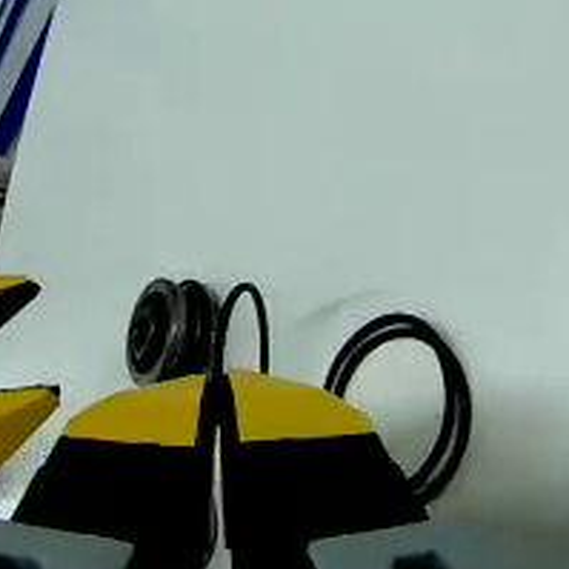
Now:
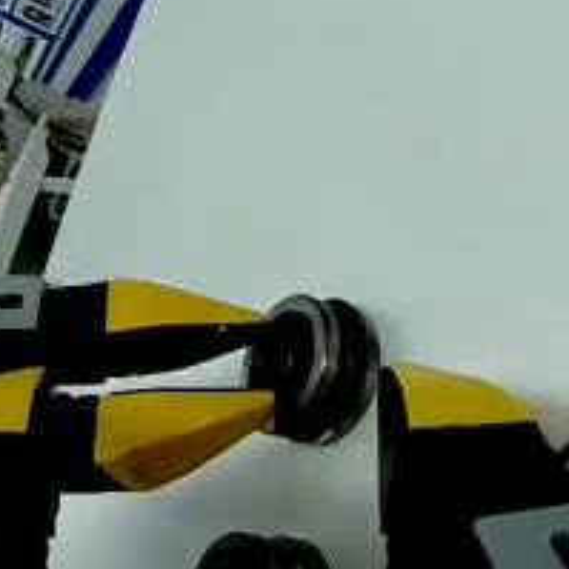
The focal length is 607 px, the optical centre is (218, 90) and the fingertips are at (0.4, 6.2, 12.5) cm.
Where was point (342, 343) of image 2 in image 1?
[189, 311]
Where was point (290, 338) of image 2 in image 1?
[153, 312]
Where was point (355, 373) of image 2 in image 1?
[201, 333]
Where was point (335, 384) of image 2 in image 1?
[186, 341]
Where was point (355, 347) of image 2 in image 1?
[202, 313]
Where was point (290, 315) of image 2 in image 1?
[153, 296]
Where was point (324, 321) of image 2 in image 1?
[175, 297]
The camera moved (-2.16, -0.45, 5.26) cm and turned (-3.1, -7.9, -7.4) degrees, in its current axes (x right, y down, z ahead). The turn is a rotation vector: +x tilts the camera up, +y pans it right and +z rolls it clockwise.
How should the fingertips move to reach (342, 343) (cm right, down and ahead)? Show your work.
Same point in image 1: (189, 311)
Lens distortion: too large to triangulate
Depth by eye ≈ 14.5 cm
Right of the camera ≈ 3.2 cm
Down from the camera ≈ 6.5 cm
Offset = (right, down, depth) - fingertips = (3.2, 6.5, 14.5) - (0.4, 6.2, 12.5) = (2.8, 0.3, 2.0) cm
Between the fingers? no
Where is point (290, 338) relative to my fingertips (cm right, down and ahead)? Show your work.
Same point in image 1: (153, 312)
Lens distortion: too large to triangulate
Depth by eye ≈ 15.7 cm
Right of the camera ≈ 2.0 cm
Down from the camera ≈ 6.9 cm
Offset = (right, down, depth) - fingertips = (2.0, 6.9, 15.7) - (0.4, 6.2, 12.5) = (1.6, 0.7, 3.2) cm
Between the fingers? no
